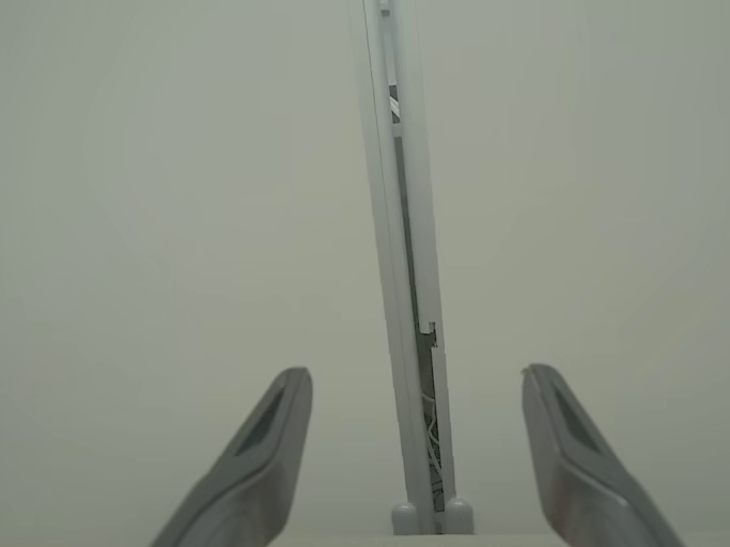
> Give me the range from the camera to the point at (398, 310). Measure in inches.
26.7
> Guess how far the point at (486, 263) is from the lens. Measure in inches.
25.2
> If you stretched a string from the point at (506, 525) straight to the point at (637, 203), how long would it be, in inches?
17.7
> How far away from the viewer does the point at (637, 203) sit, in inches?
22.8
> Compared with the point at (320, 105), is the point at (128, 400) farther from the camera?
yep
